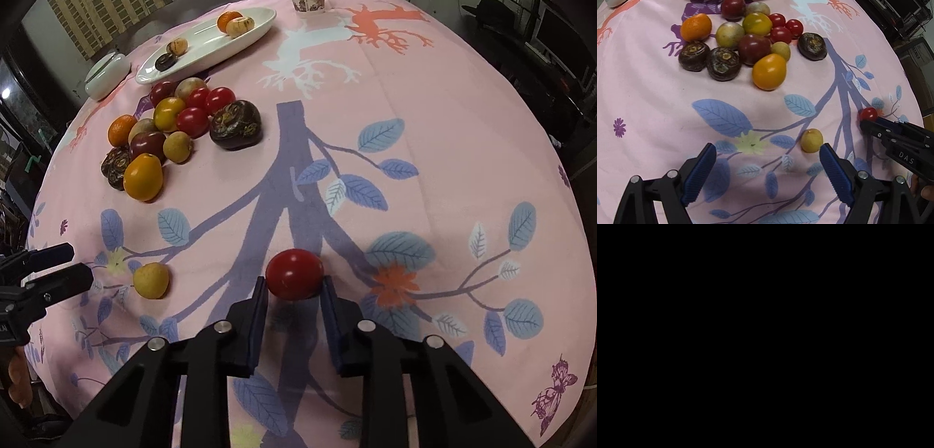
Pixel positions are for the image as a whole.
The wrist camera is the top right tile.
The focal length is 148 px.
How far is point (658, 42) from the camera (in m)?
0.17
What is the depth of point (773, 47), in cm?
18.2
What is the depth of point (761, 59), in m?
0.16
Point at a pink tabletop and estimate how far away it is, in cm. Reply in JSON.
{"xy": [647, 96], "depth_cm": 14.2}
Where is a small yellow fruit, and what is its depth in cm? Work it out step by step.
Pixel: (812, 141)
Edge pixels: (799, 144), (823, 138)
Span in the image = sqrt((823 - 799)**2 + (144 - 138)**2) = 25 px
Physical span ~ 2.8 cm
Distance from the camera = focal length * physical span / span in the image = 148 * 2.8 / 25 = 16.6 cm
